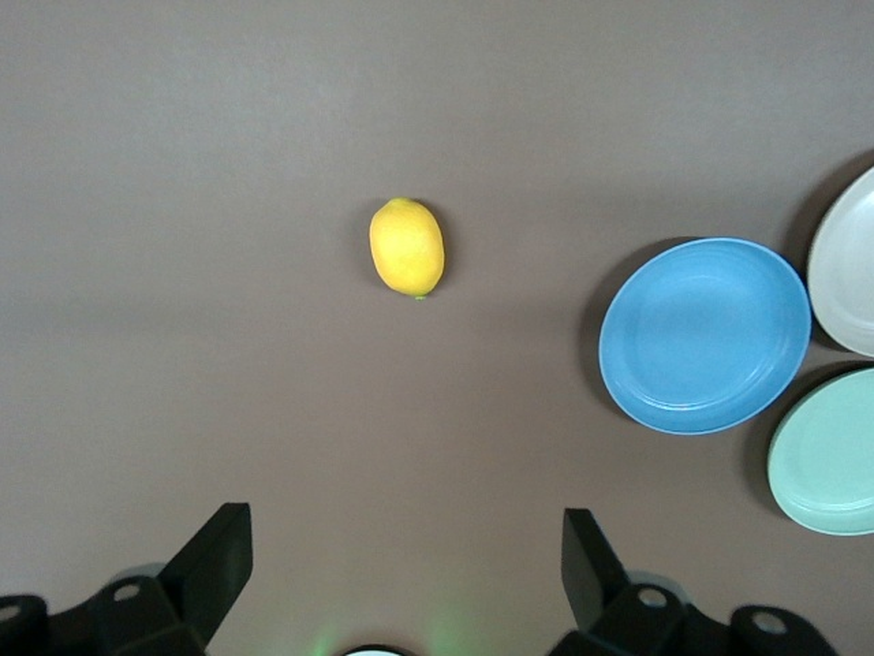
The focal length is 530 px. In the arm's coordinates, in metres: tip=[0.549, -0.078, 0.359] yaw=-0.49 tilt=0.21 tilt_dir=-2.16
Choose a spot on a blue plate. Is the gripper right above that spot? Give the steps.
Blue plate: pixel (705, 331)
Where the gripper would land: (437, 289)
Gap right in the image ≈ 0.262 m
Gap up in the image ≈ -0.044 m
Image right, in the arm's axes = (cos(yaw), sin(yaw)) = (cos(-0.49), sin(-0.49)) = (0.882, -0.471)
Image up, in the arm's axes = (-sin(yaw), cos(yaw)) = (0.471, 0.882)
Move = gap right × image right + gap up × image up = 0.262 × (0.882, -0.471) + (-0.044) × (0.471, 0.882) = (0.210, -0.162) m
Target = tip + move = (0.549, -0.078) + (0.210, -0.162) = (0.759, -0.240) m
Length of the move = √(0.210² + (-0.162)²) = 0.265 m
Lined up (within 0.02 m)? 0.265 ≥ 0.02, so no
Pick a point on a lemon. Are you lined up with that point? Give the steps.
Lemon: pixel (404, 231)
Where the gripper would land: (437, 289)
Gap right in the image ≈ -0.025 m
Gap up in the image ≈ 0.062 m
Image right, in the arm's axes = (cos(yaw), sin(yaw)) = (cos(-0.49), sin(-0.49)) = (0.882, -0.471)
Image up, in the arm's axes = (-sin(yaw), cos(yaw)) = (0.471, 0.882)
Move = gap right × image right + gap up × image up = -0.025 × (0.882, -0.471) + 0.062 × (0.471, 0.882) = (0.007, 0.066) m
Target = tip + move = (0.549, -0.078) + (0.007, 0.066) = (0.556, -0.012) m
Length of the move = √(0.007² + 0.066²) = 0.066 m
Lined up (within 0.02 m)? 0.066 ≥ 0.02, so no
